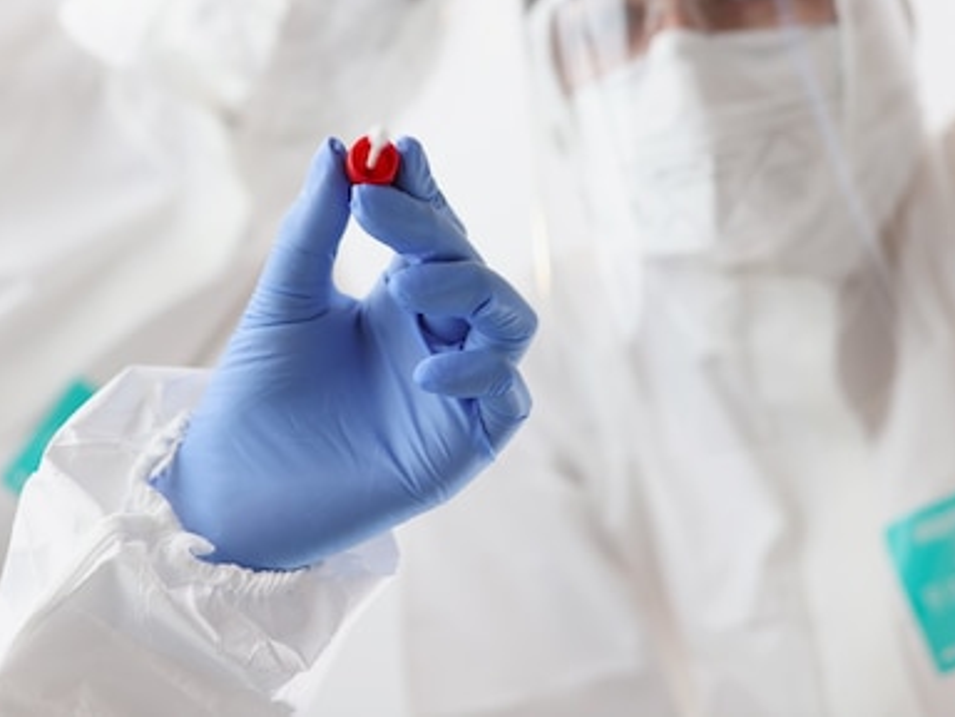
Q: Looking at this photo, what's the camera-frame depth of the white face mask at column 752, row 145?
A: Approximately 112.4 cm.
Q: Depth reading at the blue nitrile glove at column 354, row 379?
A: Approximately 90.3 cm.
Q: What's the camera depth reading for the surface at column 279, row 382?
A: Approximately 88.9 cm.
